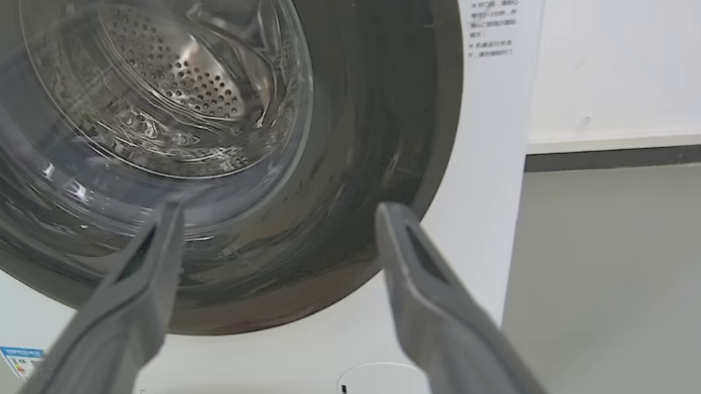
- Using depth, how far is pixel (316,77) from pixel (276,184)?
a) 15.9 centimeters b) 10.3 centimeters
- b
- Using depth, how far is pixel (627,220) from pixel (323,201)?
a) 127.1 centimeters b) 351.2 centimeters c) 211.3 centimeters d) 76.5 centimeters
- d
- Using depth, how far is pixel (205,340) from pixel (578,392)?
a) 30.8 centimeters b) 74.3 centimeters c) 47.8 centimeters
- c
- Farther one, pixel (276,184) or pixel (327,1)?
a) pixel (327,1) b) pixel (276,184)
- b
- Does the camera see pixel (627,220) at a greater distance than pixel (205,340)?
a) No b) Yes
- b
